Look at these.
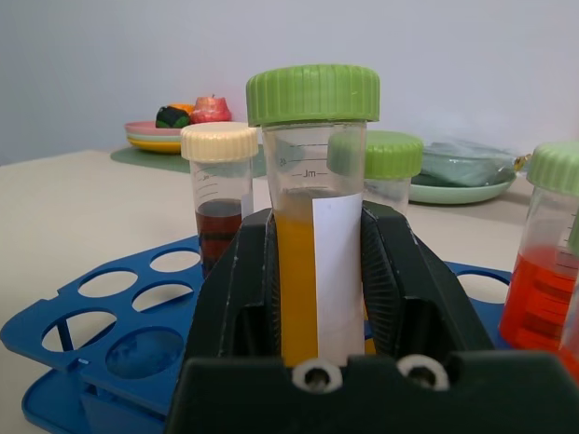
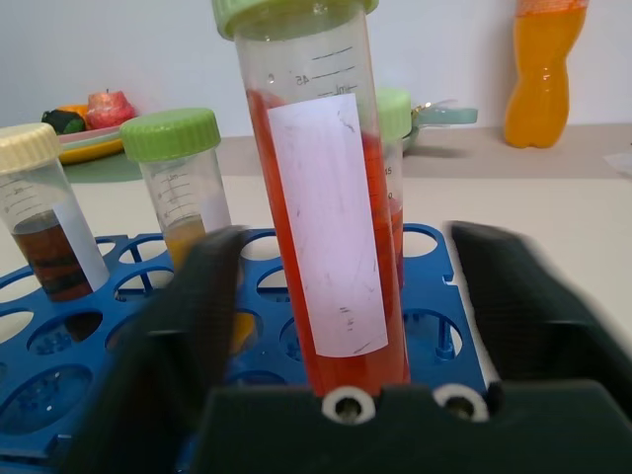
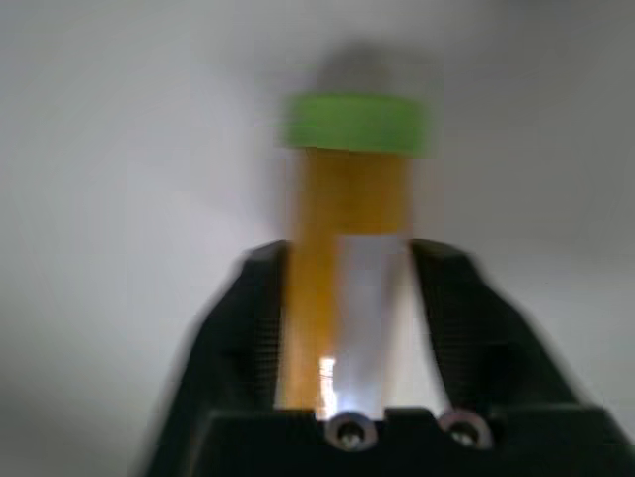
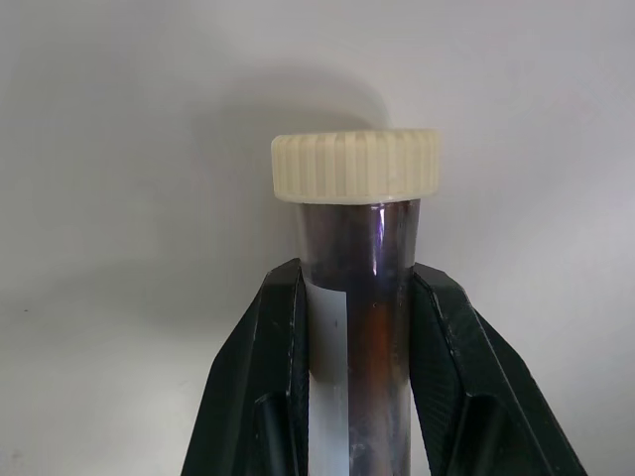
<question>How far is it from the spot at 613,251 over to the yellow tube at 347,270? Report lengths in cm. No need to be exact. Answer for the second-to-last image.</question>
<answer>approximately 8 cm</answer>
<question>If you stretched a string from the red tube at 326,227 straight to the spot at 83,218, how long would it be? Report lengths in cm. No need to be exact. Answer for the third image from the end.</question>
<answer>approximately 14 cm</answer>
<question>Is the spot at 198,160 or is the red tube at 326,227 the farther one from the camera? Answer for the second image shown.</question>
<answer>the spot at 198,160</answer>
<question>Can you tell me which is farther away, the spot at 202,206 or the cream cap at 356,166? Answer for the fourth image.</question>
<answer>the spot at 202,206</answer>
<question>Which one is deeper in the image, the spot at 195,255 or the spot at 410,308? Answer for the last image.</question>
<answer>the spot at 195,255</answer>
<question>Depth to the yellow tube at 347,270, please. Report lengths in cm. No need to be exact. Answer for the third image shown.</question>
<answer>approximately 11 cm</answer>
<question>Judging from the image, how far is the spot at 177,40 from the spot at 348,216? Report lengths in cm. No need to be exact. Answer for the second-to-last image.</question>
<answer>approximately 7 cm</answer>
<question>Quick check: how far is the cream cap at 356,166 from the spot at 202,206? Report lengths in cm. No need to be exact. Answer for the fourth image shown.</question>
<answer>approximately 5 cm</answer>
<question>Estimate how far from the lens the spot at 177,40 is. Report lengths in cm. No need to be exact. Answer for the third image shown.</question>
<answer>approximately 11 cm</answer>
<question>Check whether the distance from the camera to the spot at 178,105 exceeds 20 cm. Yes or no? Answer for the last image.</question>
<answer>no</answer>
